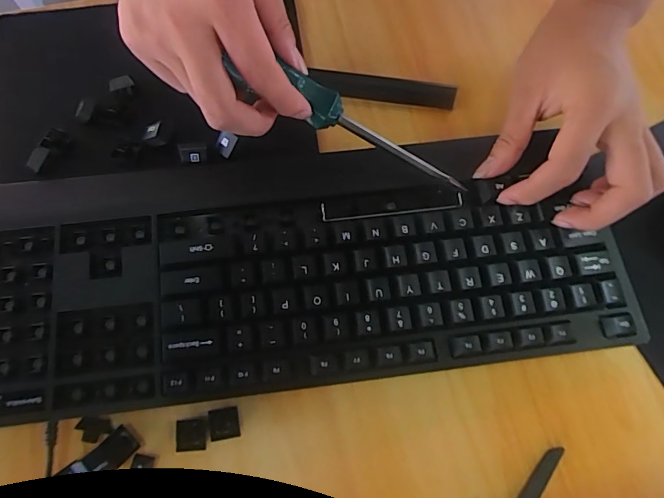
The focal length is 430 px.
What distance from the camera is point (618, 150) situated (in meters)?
0.255

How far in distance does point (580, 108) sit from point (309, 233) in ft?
0.553

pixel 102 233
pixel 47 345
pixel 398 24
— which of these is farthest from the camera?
pixel 398 24

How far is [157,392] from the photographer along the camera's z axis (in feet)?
0.804

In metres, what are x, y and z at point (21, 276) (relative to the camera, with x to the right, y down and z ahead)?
(-0.197, 0.017, 0.262)

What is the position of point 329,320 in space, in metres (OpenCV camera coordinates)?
(-0.002, 0.042, 0.258)

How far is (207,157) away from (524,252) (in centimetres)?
21.9

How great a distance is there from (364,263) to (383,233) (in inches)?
0.93

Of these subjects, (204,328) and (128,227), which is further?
(128,227)

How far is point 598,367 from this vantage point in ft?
0.945

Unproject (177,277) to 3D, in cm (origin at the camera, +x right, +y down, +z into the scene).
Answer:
(-9.5, 1.7, 26.0)

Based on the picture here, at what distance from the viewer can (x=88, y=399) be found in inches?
9.70

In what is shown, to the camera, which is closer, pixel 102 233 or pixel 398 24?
pixel 102 233

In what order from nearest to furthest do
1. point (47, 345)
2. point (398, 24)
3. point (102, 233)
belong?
point (47, 345) < point (102, 233) < point (398, 24)

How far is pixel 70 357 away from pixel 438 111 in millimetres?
303

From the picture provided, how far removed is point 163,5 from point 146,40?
0.066 ft

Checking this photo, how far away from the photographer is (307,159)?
0.314m

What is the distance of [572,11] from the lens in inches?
10.66

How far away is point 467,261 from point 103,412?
0.237 meters

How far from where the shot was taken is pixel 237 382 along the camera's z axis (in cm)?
24.5

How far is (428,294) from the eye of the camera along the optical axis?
0.268 m

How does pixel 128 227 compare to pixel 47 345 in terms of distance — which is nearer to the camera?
pixel 47 345

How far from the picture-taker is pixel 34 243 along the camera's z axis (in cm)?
26.7
